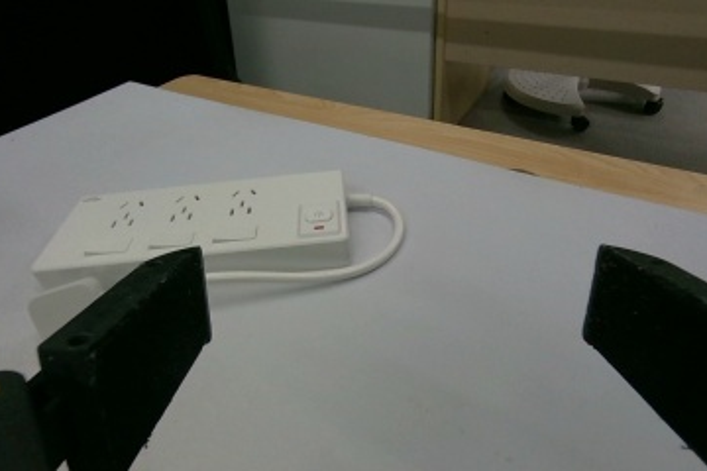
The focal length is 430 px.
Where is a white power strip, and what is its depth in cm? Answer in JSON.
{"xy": [266, 224], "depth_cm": 29.5}
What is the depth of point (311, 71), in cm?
165.5
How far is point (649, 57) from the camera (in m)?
1.155
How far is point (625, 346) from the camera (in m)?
0.088
